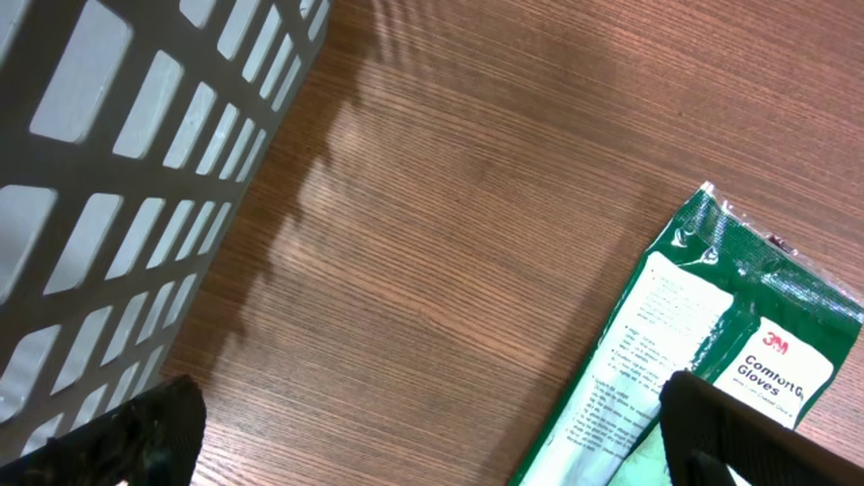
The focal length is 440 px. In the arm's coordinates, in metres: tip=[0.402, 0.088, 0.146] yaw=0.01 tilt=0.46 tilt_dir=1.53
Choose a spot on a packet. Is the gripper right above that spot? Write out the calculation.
Packet: pixel (731, 312)
Spot straight below the gripper: (424, 304)
Offset right in the picture ≈ 0.172 m
Offset up in the picture ≈ -0.002 m
Picture right, in the arm's axes = (cos(yaw), sin(yaw)) = (cos(0.01), sin(0.01)) = (1.000, 0.010)
Picture up, in the arm's axes = (-sin(yaw), cos(yaw)) = (-0.010, 1.000)
Move = offset right × picture right + offset up × picture up = 0.172 × (1.000, 0.010) + (-0.002) × (-0.010, 1.000) = (0.172, 0.000) m
New position = tip + move = (0.402, 0.088) + (0.172, 0.000) = (0.574, 0.088) m
Length of the move = √(0.172² + 0.000²) = 0.172 m
Lined up (within 0.02 m)? 0.172 ≥ 0.02, so no
